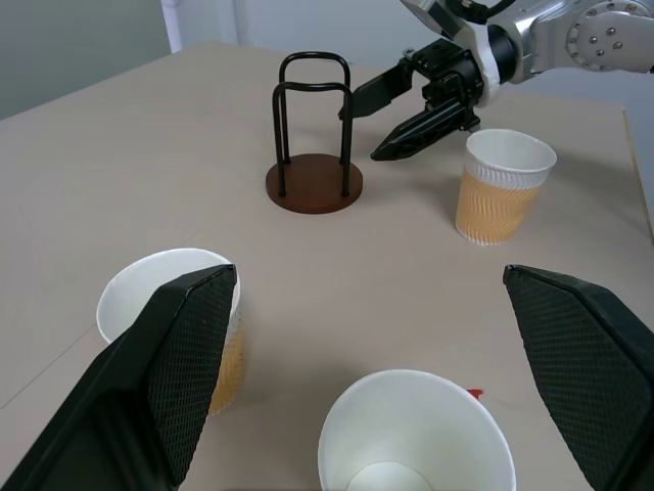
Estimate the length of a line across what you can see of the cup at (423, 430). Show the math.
Physical size: about 7.2 cm
Opposite edges: (322, 430), (499, 430)
Size in pixels = 499 - 322 = 177 px
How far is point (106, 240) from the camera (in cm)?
37.9
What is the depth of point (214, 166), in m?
0.469
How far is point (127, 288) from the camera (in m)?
0.222
